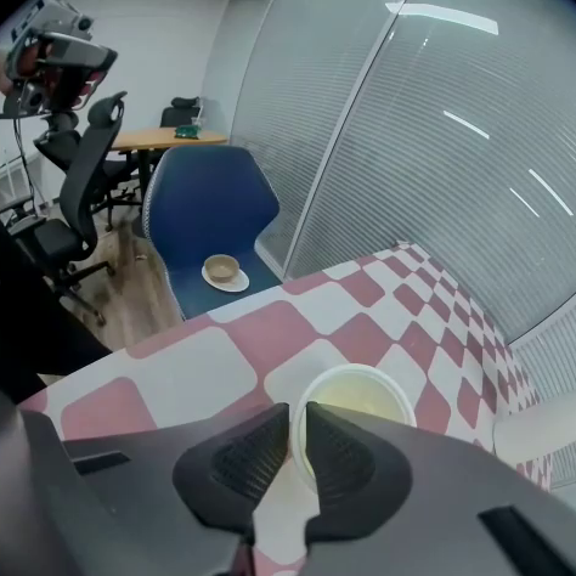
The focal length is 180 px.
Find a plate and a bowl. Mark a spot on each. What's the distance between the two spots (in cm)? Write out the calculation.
Plate: at (240, 282), depth: about 66.6 cm
Bowl: at (221, 267), depth: about 66.7 cm
Gap in the image plane: about 9.5 cm
Depth gap = 66.7 - 66.6 = 0.1 cm
Total distance = sqrt(gap in the image plane^2 + depth gap^2) = sqrt(9.5^2 + 0.1^2) = 9.5 cm
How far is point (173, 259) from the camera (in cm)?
57.4
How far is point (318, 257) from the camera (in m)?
1.088
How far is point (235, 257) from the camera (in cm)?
75.4
